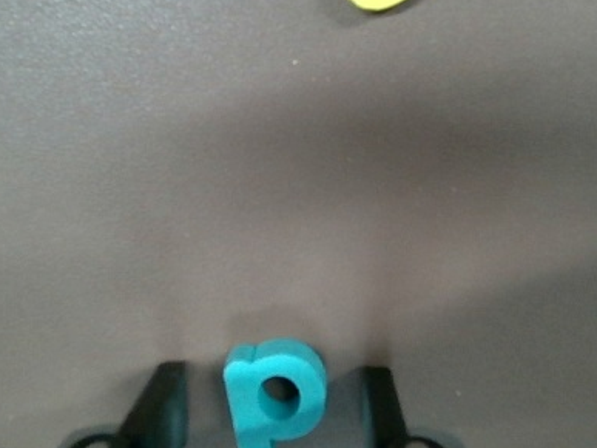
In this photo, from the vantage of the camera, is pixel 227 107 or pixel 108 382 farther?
pixel 108 382

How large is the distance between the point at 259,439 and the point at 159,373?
1.18 inches

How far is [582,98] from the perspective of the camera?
0.135m

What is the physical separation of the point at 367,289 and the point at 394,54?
5.7 centimetres

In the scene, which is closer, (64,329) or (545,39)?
(545,39)

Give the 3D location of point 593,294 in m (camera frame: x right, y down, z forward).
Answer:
(0.074, 0.018, 0.148)

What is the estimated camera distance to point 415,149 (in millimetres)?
140

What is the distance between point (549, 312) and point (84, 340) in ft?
0.390

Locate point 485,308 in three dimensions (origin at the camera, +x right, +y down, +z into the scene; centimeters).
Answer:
(4.7, 2.1, 15.0)

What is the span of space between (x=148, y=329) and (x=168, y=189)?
0.037 m

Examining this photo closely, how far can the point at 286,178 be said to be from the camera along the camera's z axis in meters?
0.143

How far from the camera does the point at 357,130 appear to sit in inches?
5.49

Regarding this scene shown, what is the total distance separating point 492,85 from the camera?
13.5 centimetres

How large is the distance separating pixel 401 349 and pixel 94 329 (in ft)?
0.258

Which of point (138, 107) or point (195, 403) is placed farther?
point (195, 403)

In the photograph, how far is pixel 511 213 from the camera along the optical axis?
14.3cm

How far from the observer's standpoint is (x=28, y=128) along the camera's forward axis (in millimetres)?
143

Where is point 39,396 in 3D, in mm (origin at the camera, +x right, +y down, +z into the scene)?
(-68, 45, 162)

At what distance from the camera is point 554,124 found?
0.137 m

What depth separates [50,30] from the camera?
0.447 feet
